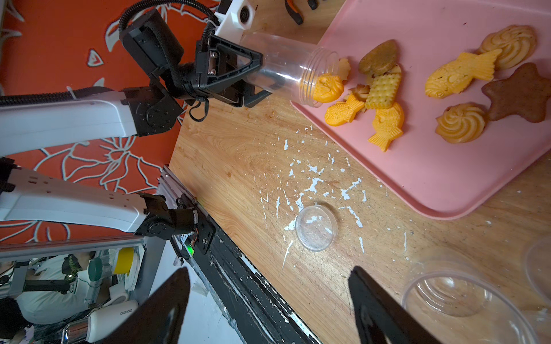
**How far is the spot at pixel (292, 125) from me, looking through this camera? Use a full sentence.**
The spot at pixel (292, 125) is at a depth of 0.374 m.

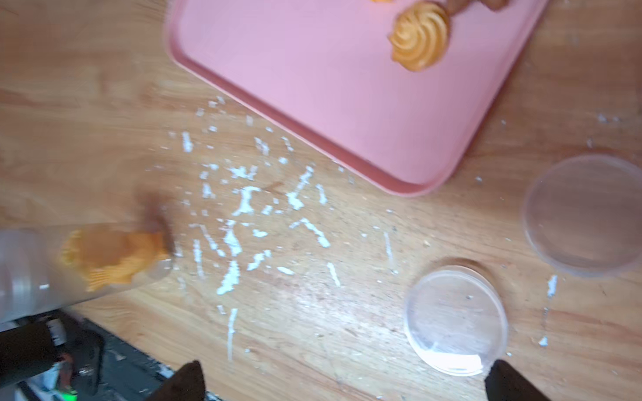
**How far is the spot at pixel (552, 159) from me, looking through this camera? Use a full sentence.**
The spot at pixel (552, 159) is at a depth of 0.166 m.

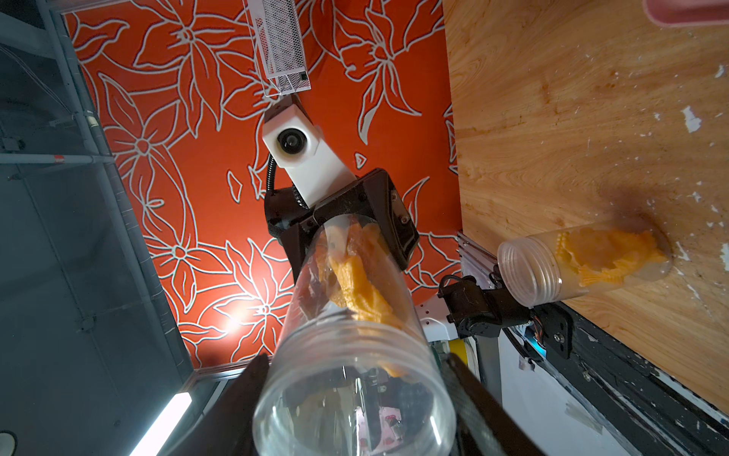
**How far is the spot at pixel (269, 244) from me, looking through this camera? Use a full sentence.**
The spot at pixel (269, 244) is at a depth of 0.765 m.

